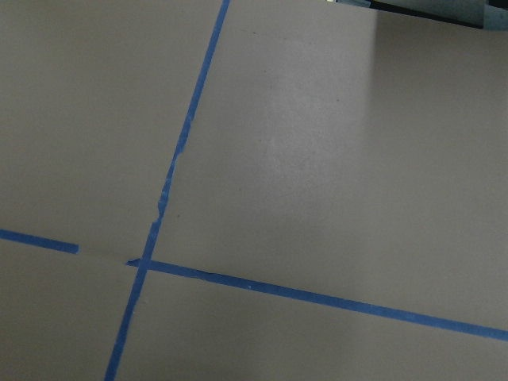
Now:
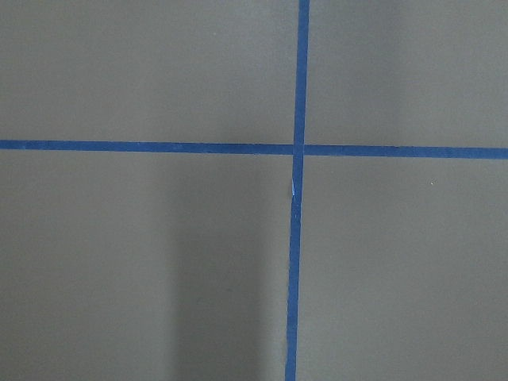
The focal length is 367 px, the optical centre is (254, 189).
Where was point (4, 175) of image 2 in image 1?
[221, 313]
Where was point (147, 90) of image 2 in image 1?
[380, 255]
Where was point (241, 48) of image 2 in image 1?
[468, 235]
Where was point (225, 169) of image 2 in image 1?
[456, 348]
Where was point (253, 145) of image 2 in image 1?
[482, 328]
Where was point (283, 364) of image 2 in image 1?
out of view
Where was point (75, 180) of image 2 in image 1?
[300, 333]
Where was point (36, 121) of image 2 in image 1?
[264, 264]
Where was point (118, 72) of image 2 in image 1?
[353, 233]
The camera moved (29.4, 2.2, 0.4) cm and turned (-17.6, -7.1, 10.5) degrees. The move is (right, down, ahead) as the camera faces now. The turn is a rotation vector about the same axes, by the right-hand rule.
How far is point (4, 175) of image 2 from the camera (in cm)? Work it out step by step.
Same point in image 1: (221, 313)
Lens distortion: small
Without the rotation = (221, 313) rotated by (17.6, 7.1, -10.5) degrees = (279, 196)
Parallax in x = 279 - 4 = 275 px
Pixels from centre = 279 - 254 = 25 px
Depth = (focal length · move right - pixels from centre · move ahead) / parallax = (367 · 29.4 - 25 · 0.4) / 275 = (10789.8 - 10) / 275 = 10779.8 / 275 = 39.2 cm
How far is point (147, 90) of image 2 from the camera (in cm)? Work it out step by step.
Same point in image 1: (380, 255)
Lens distortion: small
Without the rotation = (380, 255) rotated by (17.6, 7.1, -10.5) degrees = (434, 112)
Parallax in x = 434 - 147 = 287 px
Pixels from centre = 434 - 254 = 180 px
Depth = (focal length · move right - pixels from centre · move ahead) / parallax = (367 · 29.4 - 180 · 0.4) / 287 = (10789.8 - 72) / 287 = 10717.8 / 287 = 37.3 cm
